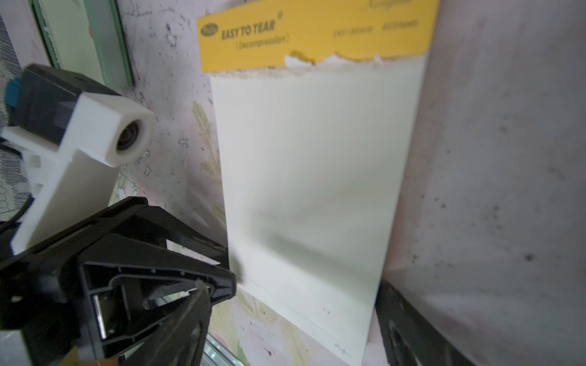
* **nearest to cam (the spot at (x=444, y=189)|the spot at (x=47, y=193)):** The spot at (x=444, y=189).
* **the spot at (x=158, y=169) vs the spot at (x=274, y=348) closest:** The spot at (x=274, y=348).
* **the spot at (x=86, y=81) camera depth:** 106 millimeters.
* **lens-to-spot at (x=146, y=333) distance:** 125 millimeters.
